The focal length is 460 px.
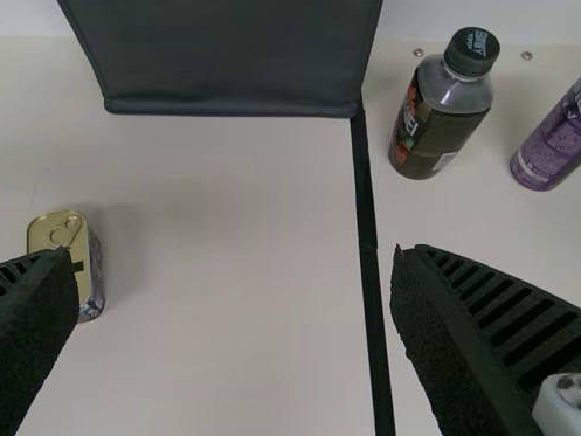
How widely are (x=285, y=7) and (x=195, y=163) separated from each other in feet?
0.62

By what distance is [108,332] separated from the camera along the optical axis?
421 mm

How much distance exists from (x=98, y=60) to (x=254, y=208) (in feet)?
0.74

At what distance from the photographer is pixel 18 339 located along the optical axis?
0.271ft

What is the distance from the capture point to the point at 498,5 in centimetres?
58.3

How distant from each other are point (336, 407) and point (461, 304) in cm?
35.1

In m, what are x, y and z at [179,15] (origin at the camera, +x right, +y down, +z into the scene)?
(-0.104, -0.189, 0.428)

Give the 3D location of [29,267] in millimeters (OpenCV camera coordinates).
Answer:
(-57, 11, 97)

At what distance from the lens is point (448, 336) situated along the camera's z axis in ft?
0.27

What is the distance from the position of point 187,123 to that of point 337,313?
0.28 meters

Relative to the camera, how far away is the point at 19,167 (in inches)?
19.50

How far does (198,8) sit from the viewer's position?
42.2 cm

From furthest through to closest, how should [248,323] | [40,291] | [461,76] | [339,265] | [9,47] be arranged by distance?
1. [9,47]
2. [339,265]
3. [248,323]
4. [461,76]
5. [40,291]

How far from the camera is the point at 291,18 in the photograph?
17.11 inches

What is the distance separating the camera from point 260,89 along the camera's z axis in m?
0.52

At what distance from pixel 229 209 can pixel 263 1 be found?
0.671ft

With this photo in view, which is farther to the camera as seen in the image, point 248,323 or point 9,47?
point 9,47

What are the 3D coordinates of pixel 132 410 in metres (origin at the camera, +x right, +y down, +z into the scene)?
(-0.139, 0.170, 0.392)

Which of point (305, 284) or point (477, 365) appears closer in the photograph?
point (477, 365)

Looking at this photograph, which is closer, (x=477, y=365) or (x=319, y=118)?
(x=477, y=365)

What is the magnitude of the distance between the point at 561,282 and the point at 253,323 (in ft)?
1.04

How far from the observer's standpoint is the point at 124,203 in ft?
1.59

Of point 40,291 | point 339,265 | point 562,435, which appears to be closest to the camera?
point 562,435
